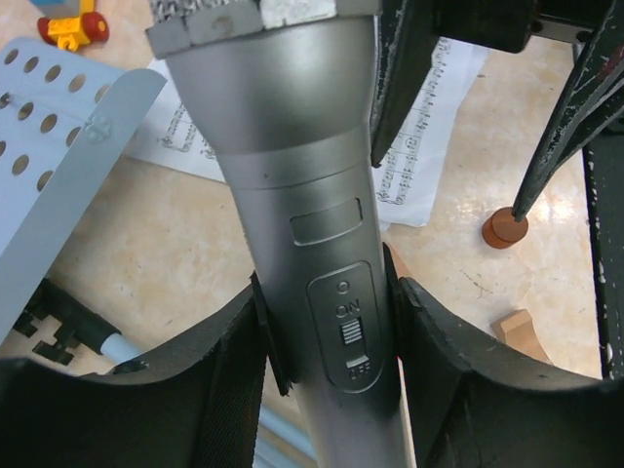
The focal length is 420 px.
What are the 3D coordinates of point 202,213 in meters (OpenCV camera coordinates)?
(-0.100, -0.019, 0.395)

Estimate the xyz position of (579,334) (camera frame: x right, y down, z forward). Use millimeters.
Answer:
(215, 81, 324)

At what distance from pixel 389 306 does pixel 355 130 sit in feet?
0.18

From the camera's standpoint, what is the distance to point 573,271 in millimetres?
336

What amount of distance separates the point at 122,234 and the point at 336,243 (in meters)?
0.35

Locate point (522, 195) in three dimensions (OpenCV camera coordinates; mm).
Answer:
(76, -14, 149)

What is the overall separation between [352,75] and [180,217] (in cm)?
33.3

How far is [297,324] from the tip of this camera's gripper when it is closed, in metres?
0.04

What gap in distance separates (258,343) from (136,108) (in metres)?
0.27

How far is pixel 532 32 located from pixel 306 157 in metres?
0.15

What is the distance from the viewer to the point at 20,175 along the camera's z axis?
0.37 metres

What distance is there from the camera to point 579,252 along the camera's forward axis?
1.111ft

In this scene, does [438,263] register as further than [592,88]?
Yes

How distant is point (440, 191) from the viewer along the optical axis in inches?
14.47

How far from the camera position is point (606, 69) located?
0.407 ft

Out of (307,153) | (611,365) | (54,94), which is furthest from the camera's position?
(54,94)

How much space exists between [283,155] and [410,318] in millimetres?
60

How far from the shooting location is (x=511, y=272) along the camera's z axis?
0.34 meters

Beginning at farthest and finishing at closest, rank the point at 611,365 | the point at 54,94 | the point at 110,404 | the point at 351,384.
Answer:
1. the point at 54,94
2. the point at 611,365
3. the point at 351,384
4. the point at 110,404

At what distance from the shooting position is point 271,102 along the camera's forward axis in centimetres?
8.7

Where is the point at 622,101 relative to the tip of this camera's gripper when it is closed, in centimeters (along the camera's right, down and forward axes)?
(11.7, -7.3, 1.3)

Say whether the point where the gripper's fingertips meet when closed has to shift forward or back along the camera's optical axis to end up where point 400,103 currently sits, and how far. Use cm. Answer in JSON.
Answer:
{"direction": "forward", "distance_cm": 2.7}

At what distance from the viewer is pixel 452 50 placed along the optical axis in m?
0.39

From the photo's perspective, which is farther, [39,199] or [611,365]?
[611,365]

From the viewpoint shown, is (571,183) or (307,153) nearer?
(307,153)

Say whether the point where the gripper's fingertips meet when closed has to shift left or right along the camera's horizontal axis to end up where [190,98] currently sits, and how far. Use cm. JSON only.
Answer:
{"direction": "left", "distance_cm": 3.5}

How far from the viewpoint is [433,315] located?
10.6 centimetres
